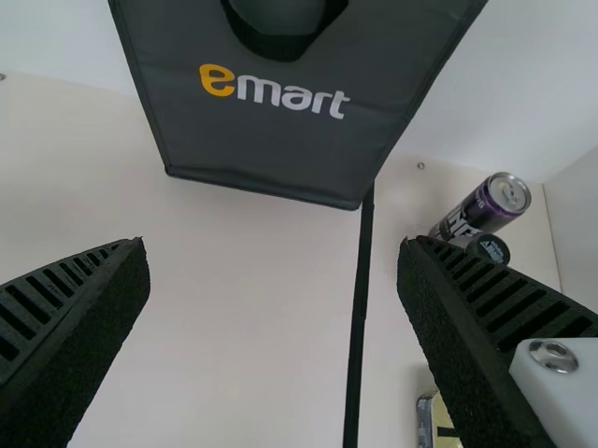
> what depth is the surface at (141, 208) at
The depth is 51.0 cm.
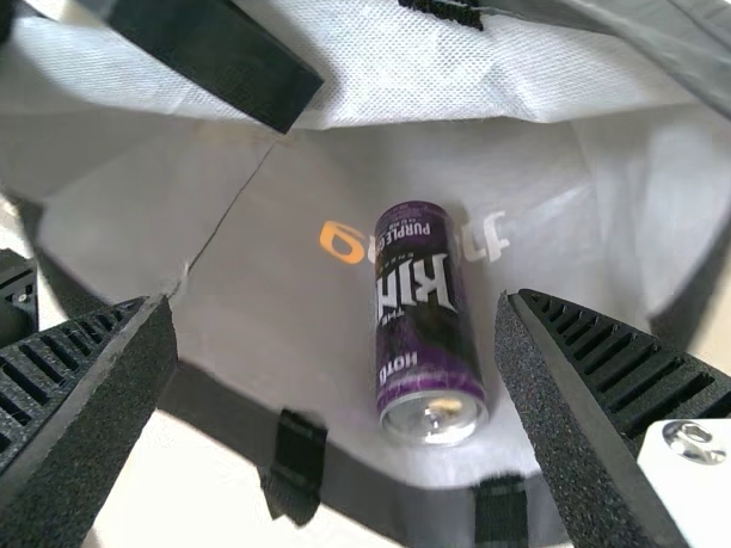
> what depth is the surface at (483, 238) at
The depth is 34.2 cm.
